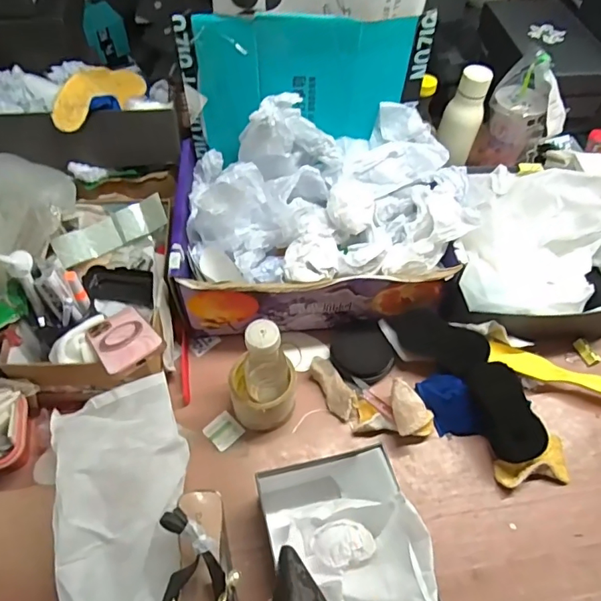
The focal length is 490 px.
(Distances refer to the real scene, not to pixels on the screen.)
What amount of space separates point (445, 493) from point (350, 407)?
0.532 ft

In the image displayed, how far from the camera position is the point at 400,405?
0.64 m

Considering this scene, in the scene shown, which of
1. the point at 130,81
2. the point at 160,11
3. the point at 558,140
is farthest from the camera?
the point at 160,11

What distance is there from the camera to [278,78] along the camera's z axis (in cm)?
71.2

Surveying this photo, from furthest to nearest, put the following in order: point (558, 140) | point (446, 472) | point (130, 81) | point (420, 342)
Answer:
point (558, 140) > point (130, 81) > point (420, 342) > point (446, 472)

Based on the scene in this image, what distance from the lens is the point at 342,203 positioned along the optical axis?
0.68 meters

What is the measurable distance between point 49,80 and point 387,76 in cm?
54.9

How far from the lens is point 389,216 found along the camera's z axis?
0.73 meters

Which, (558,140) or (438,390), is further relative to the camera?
(558,140)

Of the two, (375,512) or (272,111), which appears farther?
(272,111)

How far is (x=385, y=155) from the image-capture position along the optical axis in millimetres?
728

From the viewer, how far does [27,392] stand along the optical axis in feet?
2.08

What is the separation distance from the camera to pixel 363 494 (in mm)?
570

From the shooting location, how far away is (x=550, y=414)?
688 millimetres

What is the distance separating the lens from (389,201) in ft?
2.42

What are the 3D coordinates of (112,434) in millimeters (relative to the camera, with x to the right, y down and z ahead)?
(-207, 147, 534)

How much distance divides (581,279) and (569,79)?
19.12 inches

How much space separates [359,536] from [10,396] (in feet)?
1.50

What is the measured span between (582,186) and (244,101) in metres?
0.51

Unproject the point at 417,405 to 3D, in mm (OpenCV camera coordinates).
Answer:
(153, 138, 633)

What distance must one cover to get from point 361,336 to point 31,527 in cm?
50.2

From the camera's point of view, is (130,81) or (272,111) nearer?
(272,111)

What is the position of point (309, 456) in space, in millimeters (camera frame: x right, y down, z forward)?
(12, 209, 650)
